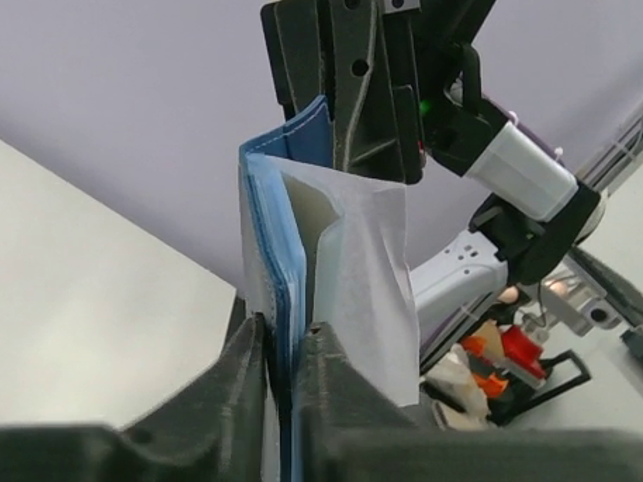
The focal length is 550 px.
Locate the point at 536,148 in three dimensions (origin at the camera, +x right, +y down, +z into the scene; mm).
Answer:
(188, -81, 485)

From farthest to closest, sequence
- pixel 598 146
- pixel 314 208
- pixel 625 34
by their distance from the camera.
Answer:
pixel 598 146 > pixel 625 34 > pixel 314 208

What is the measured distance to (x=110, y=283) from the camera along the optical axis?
26.13 inches

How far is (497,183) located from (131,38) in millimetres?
532

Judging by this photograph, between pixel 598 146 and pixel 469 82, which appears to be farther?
pixel 598 146

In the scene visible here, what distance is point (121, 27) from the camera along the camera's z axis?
73.9 cm

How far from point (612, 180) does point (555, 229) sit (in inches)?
12.60

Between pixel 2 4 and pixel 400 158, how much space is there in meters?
0.688

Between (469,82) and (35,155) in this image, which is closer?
(469,82)

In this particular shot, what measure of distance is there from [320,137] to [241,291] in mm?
673

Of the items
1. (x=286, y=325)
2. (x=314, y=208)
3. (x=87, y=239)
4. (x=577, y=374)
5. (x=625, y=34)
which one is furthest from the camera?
(x=577, y=374)

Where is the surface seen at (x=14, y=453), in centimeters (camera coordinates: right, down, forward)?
(-1.8, 1.2, 3.1)

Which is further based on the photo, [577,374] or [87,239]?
[577,374]

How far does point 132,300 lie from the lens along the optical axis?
66.5 centimetres

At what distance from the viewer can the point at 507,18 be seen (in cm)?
74.5

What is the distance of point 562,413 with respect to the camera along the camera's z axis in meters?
2.849

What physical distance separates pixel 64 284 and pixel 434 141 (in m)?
0.435

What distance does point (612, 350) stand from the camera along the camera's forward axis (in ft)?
9.212

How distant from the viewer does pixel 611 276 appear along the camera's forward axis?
2.529ft

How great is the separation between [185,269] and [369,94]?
23.16 inches

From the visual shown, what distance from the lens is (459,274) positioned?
58.9 centimetres

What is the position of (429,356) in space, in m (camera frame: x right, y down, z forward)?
(0.185, 0.197, 0.935)

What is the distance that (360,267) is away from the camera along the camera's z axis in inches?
6.89
